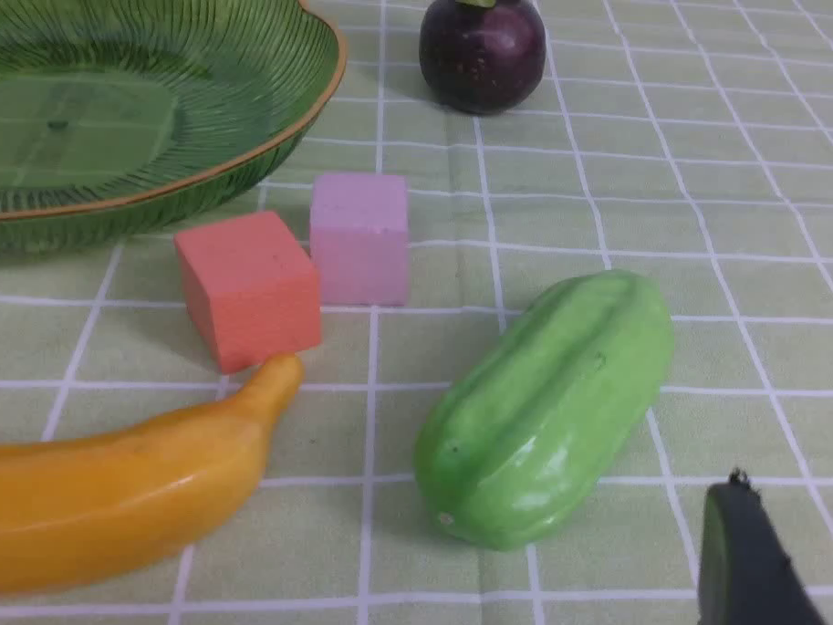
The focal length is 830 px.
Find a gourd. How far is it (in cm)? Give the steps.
Location: (545, 411)
Opposite edges: (489, 353), (611, 462)
Span in the image = sqrt((611 - 489)^2 + (462 - 353)^2) = 164 px
Actual span ≈ 4.8 cm
Depth = focal length * actual span / span in the image = 830 * 4.8 / 164 = 24.3 cm
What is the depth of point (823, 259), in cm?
37.1
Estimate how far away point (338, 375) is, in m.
0.288
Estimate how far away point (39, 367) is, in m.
0.277
